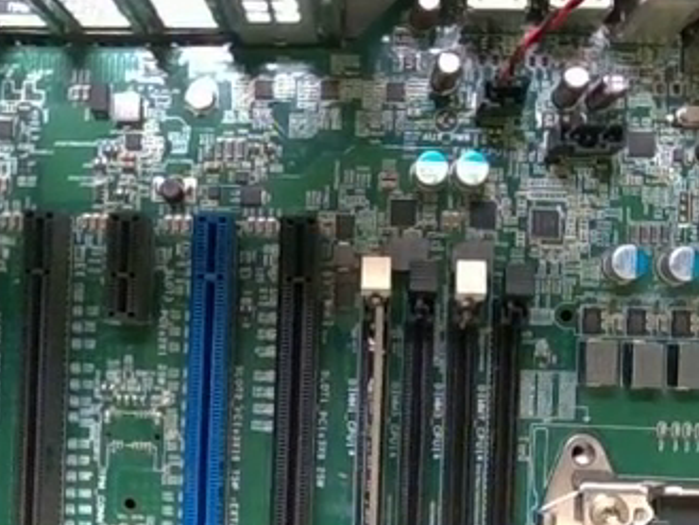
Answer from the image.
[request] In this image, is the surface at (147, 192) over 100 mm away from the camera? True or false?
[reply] true
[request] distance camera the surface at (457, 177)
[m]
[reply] 0.196 m
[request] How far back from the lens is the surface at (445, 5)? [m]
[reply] 0.206 m
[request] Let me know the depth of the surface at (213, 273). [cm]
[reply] 19.4 cm
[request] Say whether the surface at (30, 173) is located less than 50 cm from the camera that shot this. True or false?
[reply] true
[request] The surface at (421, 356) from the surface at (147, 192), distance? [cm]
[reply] 7.7 cm
